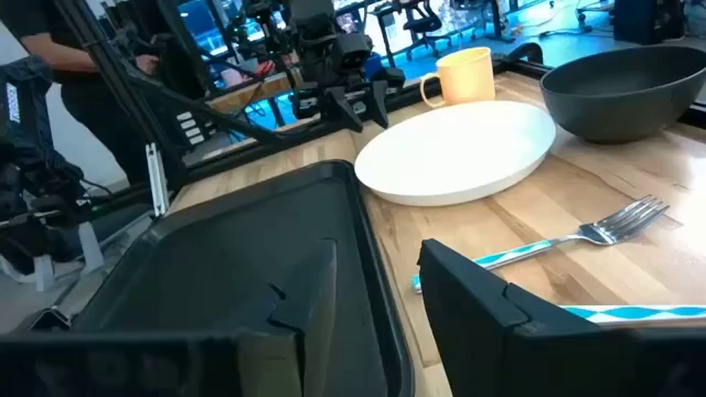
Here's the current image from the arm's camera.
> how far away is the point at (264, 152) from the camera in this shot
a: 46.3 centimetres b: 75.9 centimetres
b: 75.9 centimetres
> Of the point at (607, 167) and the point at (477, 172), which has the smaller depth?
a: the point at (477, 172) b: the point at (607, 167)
b: the point at (607, 167)
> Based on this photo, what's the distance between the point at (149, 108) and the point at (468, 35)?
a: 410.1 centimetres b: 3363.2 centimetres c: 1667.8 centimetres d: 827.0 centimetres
a: 410.1 centimetres
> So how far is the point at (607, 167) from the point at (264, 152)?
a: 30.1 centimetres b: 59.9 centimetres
b: 59.9 centimetres
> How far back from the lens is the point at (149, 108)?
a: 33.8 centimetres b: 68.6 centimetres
b: 68.6 centimetres
